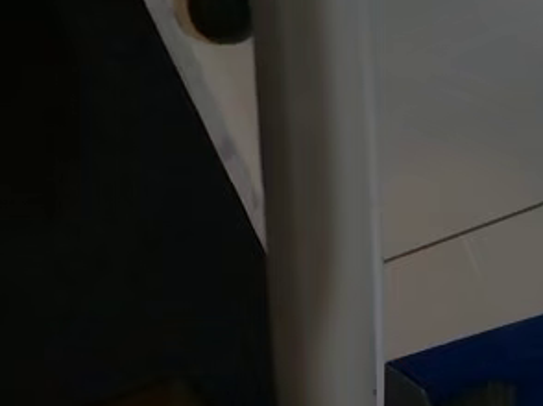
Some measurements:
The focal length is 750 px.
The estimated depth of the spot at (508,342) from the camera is 72.4cm.
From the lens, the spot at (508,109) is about 63.7cm away.
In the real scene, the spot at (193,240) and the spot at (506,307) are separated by 31.0cm, point to point.
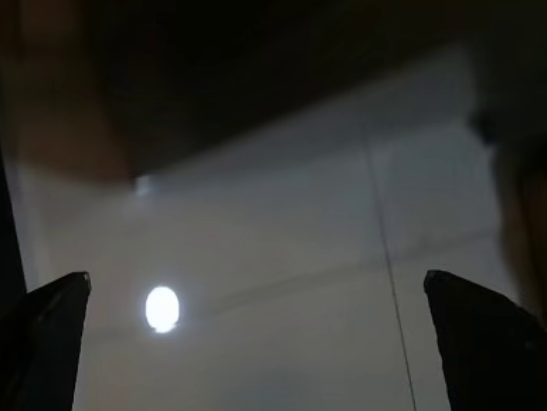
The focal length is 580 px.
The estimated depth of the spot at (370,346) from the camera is 88.7cm.
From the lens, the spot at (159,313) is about 71.8cm away.
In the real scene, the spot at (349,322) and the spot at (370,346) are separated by 5.4cm, point to point.
